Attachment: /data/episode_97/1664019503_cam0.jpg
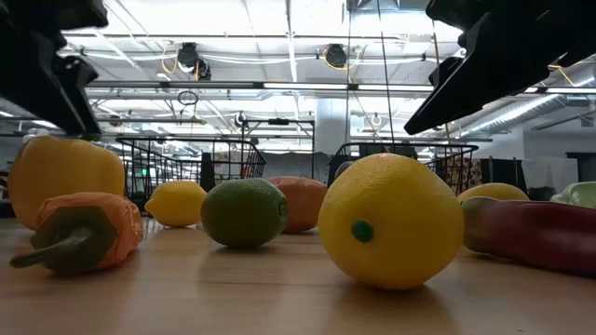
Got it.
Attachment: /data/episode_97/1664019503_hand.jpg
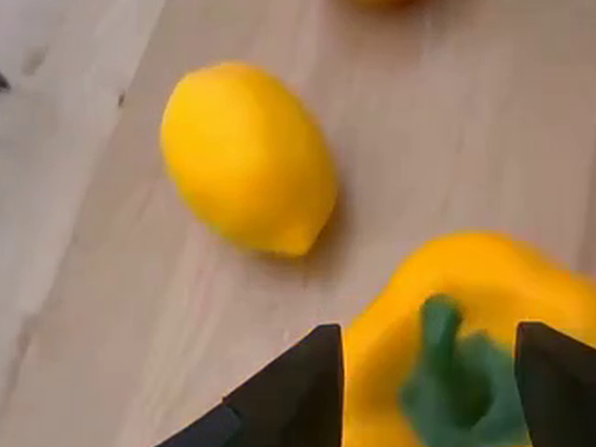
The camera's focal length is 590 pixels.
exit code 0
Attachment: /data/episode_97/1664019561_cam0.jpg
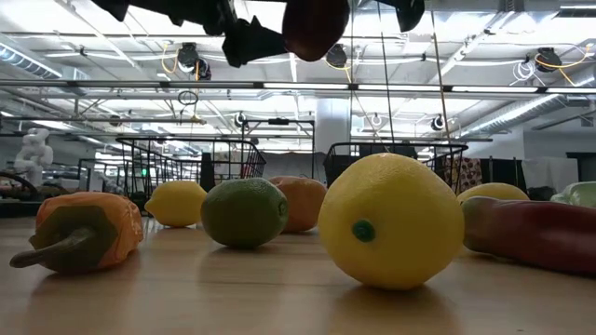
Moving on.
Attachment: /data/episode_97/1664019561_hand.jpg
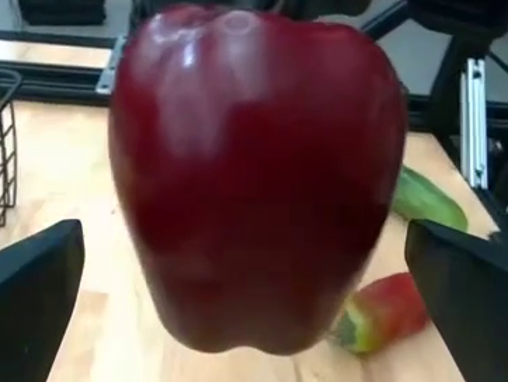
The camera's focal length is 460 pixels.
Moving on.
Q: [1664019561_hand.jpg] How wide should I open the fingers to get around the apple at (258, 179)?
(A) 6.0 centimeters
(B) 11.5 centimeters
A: A
